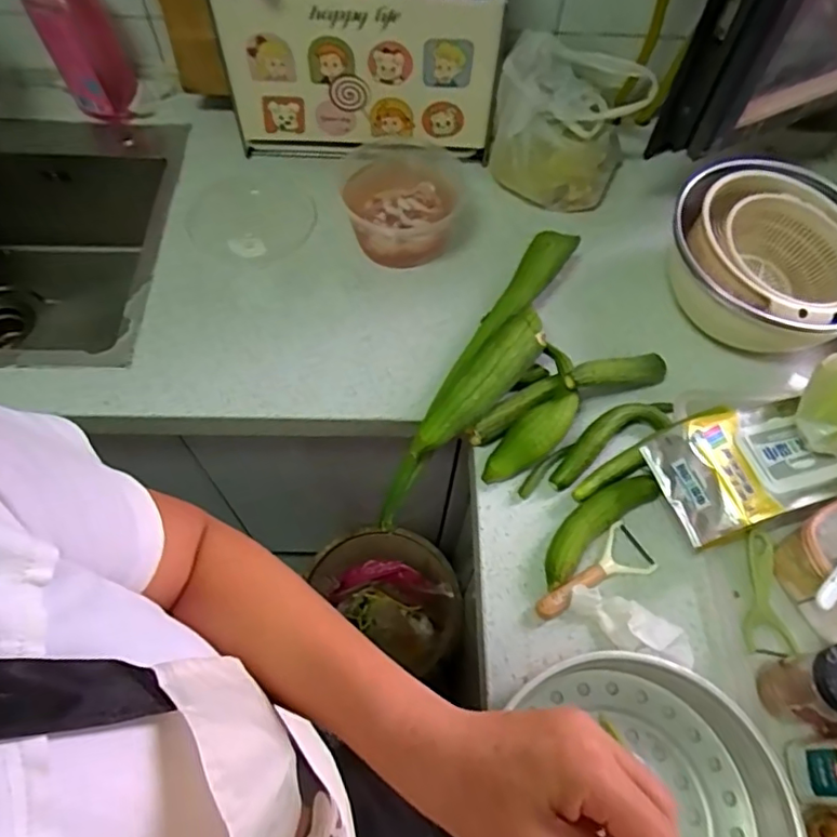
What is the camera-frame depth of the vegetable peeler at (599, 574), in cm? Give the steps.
Edge pixels: (544, 620), (631, 533)
Real size across the view ≈ 12.6 cm
Size in the image = sqrt((631 - 544)^2 + (620 - 533)^2) = 123 px
Focal length ≈ 610 px
Depth = focal length * real size / size in the image = 610 * 12.6 / 123 = 62.5 cm
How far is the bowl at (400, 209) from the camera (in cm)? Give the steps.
Edge pixels: (341, 196), (460, 196)
Real size across the view ≈ 16.1 cm
Size in the image = 460 - 341 = 119 px
Depth = focal length * real size / size in the image = 610 * 16.1 / 119 = 82.5 cm
